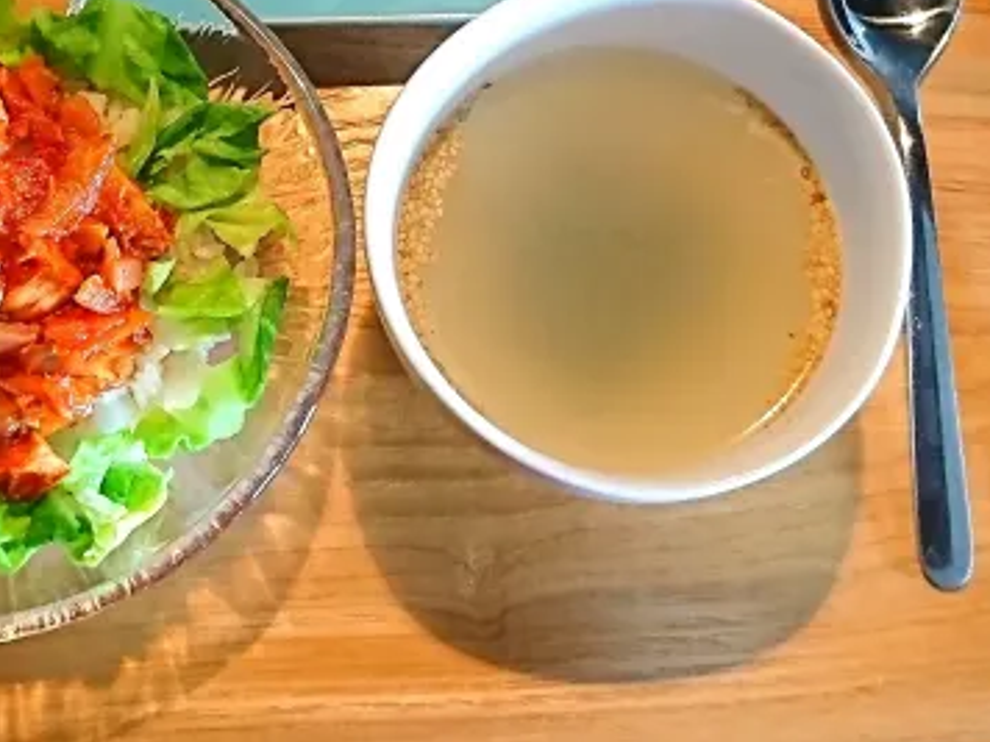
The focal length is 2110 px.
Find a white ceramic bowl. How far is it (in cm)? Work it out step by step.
Pixel: (763, 76)
Edge pixels: (457, 31), (885, 354)
Span in the image = √((885 − 457)² + (354 − 31)²) = 536 px
Real span ≈ 11.6 cm
Distance = focal length × real span / span in the image = 2110 × 11.6 / 536 = 45.7 cm
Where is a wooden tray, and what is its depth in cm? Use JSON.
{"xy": [390, 532], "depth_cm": 47.8}
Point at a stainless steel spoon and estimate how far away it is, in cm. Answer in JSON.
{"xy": [902, 43], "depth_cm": 52.2}
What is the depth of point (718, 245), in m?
0.476
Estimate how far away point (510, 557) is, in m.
0.477
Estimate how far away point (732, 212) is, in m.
0.478
